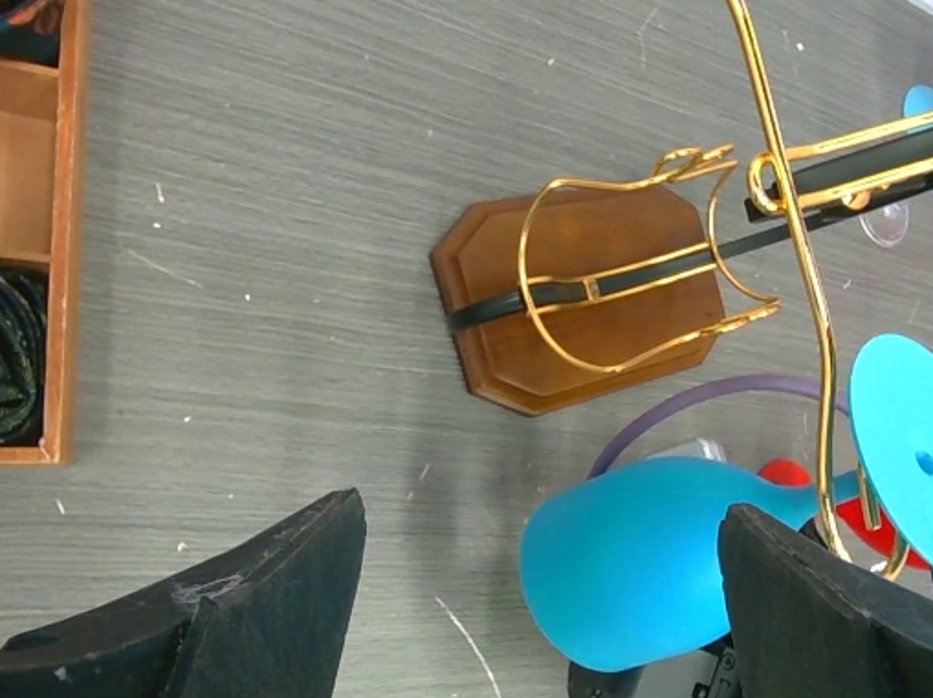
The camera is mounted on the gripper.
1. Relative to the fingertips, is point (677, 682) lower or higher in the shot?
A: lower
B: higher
A
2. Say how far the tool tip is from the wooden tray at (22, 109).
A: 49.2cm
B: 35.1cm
B
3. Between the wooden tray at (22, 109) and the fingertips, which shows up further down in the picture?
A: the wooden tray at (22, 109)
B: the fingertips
B
